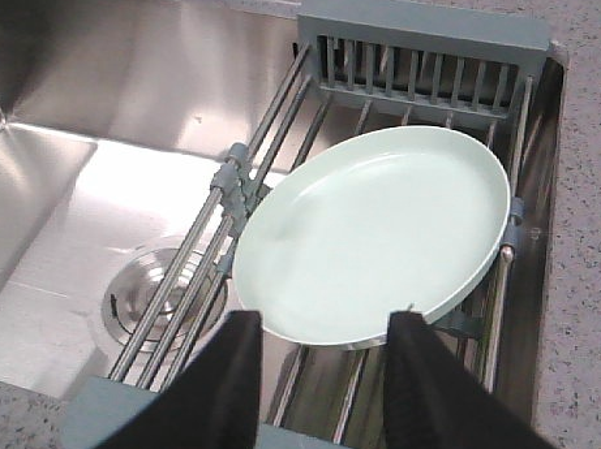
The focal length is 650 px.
[request] To grab the plate @ <370, 233>, do I steer left or right?
A) right
B) left
[reply] A
[request] What is the current distance between the fingertips and the rack @ <417, 51>?
A) 0.395 m
B) 0.208 m
C) 0.748 m
[reply] A
[request] How far forward must the end effector still travel before its fingertips draw level with the plate @ <370, 233>?
A) 0.044 m
B) 0.081 m
C) 0.148 m
D) 0.270 m
[reply] D
